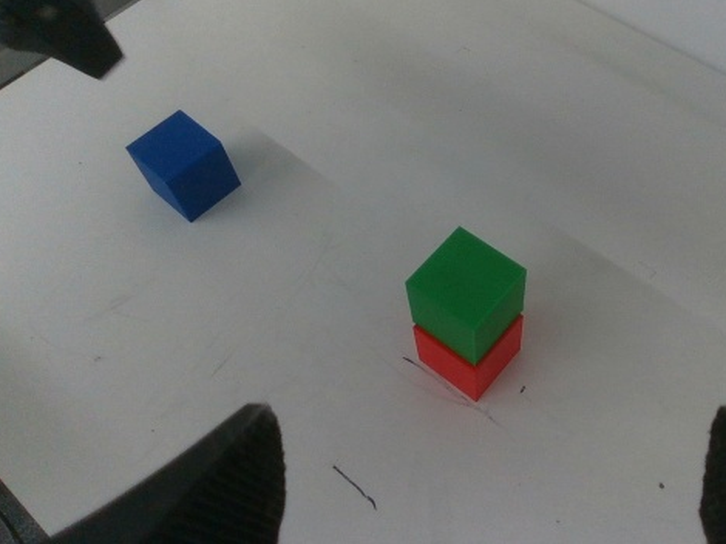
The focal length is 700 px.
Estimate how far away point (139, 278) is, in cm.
52.6
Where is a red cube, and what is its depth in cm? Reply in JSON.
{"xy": [467, 359], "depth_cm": 42.4}
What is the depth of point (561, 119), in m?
0.585
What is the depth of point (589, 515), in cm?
43.0
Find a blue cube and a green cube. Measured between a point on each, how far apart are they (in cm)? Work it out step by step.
Blue cube: at (183, 166), depth ≈ 50.5 cm
Green cube: at (462, 294), depth ≈ 38.4 cm
Offset across the image ≈ 21.9 cm
Depth offset = 50.5 - 38.4 = 12.1 cm
Distance = √(offset across the image² + depth offset²) = √(21.9² + 12.1²) = 25.0 cm
